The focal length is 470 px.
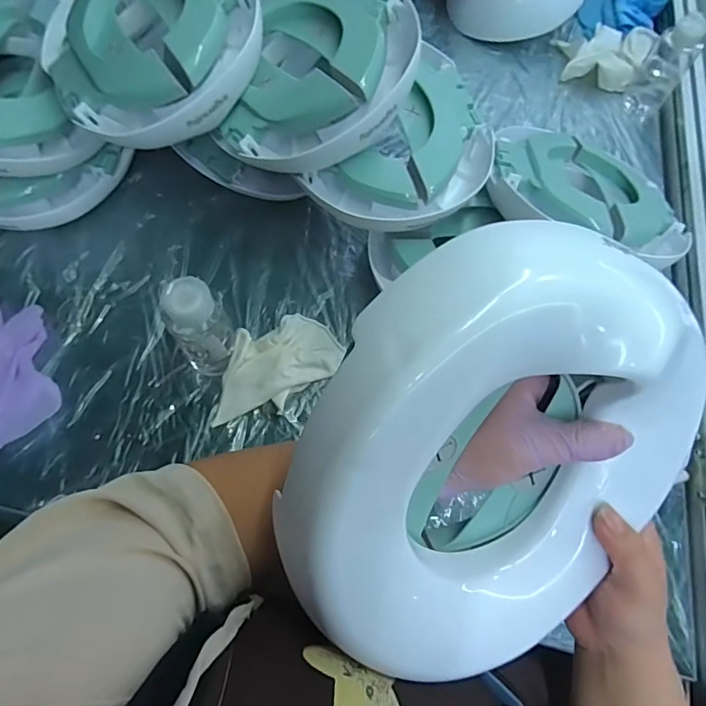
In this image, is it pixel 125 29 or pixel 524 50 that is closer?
pixel 125 29

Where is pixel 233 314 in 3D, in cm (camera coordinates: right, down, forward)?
(-15.1, -4.8, 59.3)

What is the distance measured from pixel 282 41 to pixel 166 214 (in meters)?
0.267

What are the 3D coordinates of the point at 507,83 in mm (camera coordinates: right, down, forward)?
(254, -443, 770)

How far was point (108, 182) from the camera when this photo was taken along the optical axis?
0.613 metres

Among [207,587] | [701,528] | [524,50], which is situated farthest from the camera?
[524,50]

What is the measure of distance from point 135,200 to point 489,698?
0.691 meters

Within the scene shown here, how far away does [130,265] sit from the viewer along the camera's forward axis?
612mm

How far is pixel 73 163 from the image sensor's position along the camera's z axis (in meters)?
0.588

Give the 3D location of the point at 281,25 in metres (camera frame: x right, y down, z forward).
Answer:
(-0.080, -0.364, 0.520)

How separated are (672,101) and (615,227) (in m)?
0.430

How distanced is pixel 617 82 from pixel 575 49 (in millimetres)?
94

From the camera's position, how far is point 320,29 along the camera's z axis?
0.503 meters

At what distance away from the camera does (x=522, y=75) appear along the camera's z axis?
0.782 meters

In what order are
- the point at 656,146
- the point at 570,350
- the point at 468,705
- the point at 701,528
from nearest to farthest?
the point at 570,350
the point at 468,705
the point at 701,528
the point at 656,146

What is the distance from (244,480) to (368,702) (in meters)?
0.150

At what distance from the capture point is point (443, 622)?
0.931ft

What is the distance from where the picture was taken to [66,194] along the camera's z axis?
61.9 cm

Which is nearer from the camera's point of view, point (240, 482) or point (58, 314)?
point (240, 482)

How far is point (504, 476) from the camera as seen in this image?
0.281 meters

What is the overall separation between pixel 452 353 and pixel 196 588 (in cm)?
22.1

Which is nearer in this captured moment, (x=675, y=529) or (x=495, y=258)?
(x=495, y=258)

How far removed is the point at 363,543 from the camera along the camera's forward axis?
0.247 m
